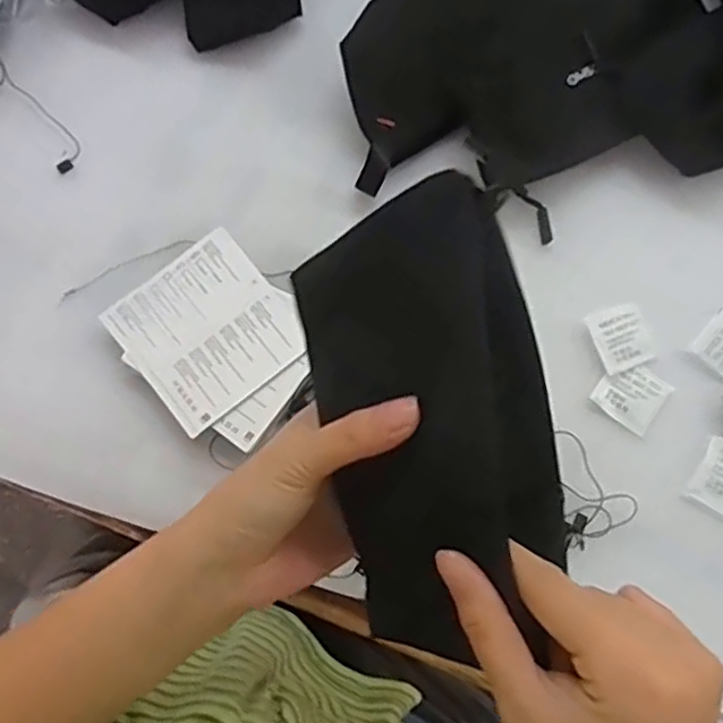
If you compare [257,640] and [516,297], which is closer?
[516,297]

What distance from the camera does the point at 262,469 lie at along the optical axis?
0.997 feet

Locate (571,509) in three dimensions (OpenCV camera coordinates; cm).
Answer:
(12.7, 9.0, 44.6)

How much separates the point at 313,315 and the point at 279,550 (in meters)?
0.100

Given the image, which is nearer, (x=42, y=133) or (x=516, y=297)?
(x=516, y=297)

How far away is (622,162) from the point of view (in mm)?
496

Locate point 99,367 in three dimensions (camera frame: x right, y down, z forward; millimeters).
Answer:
(-165, 4, 461)

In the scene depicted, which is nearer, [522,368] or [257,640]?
[522,368]

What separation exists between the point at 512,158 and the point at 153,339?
0.256m

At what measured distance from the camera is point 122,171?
503mm

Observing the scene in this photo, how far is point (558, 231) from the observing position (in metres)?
0.487

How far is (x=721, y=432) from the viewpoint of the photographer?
17.77 inches

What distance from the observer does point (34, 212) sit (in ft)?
1.610

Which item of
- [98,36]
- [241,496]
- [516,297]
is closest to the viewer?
[516,297]

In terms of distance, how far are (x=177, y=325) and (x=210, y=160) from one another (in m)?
0.123

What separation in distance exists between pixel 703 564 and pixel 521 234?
231 mm

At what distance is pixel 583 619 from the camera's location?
0.240m

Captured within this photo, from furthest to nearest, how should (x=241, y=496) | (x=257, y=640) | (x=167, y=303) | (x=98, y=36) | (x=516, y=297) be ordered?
(x=98, y=36) > (x=167, y=303) > (x=257, y=640) > (x=241, y=496) > (x=516, y=297)

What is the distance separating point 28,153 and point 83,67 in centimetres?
7.4

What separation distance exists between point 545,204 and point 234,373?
231mm

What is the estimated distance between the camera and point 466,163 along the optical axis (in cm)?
47.9

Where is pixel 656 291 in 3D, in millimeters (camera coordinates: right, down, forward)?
(190, -45, 477)

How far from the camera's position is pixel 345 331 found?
29.2 cm
